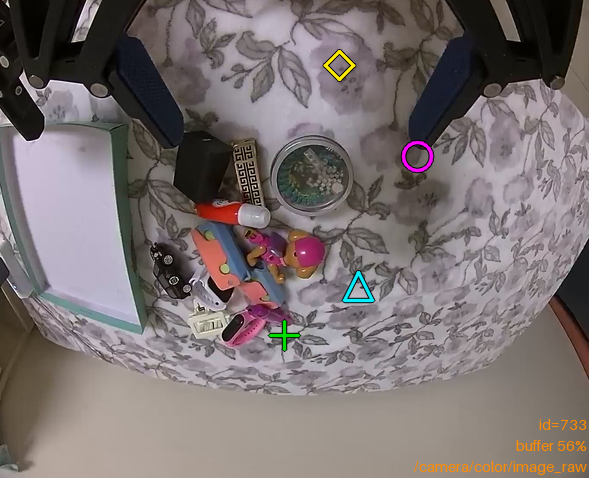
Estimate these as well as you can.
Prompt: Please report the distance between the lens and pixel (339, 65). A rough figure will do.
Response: About 187 mm.

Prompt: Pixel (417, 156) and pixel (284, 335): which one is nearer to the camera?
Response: Pixel (417, 156).

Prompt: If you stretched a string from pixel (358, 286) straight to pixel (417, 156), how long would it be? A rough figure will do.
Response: About 176 mm.

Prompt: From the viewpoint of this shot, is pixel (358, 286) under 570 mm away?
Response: Yes.

